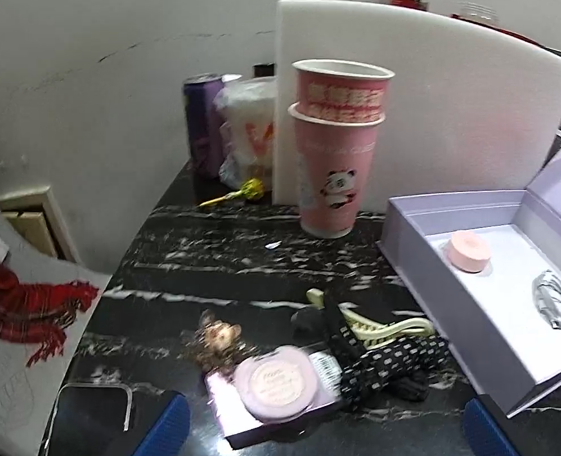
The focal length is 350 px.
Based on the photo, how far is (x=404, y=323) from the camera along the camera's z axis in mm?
246

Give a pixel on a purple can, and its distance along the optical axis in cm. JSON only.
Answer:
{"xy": [201, 123], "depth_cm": 43.3}

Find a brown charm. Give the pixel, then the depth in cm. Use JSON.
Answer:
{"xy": [218, 339], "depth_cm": 21.7}

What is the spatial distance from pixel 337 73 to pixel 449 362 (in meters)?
0.249

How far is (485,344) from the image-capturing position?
0.669 ft

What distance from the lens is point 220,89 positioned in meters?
0.416

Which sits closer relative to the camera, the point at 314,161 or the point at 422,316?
the point at 422,316

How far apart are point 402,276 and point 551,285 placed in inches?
7.15

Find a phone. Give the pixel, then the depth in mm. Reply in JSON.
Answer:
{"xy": [89, 421], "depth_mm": 194}

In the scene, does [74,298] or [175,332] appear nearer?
[175,332]

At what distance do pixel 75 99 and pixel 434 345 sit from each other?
0.761 metres

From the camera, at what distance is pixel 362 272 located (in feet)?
1.067

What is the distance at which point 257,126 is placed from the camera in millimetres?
403

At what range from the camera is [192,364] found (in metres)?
0.245

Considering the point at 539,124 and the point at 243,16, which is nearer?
the point at 539,124

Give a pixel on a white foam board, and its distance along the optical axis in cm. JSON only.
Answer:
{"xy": [438, 101], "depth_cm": 32.7}

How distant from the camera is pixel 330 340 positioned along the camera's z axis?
0.732 ft

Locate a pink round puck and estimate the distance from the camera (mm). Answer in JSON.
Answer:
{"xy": [466, 251], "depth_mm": 312}

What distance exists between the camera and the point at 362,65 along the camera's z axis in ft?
1.036

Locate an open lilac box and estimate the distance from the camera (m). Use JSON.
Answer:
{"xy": [444, 284], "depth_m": 0.251}

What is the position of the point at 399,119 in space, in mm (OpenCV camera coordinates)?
(123, -122, 344)

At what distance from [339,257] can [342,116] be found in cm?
14.0

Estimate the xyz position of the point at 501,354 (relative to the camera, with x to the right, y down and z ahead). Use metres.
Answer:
(0.150, 0.081, 0.188)
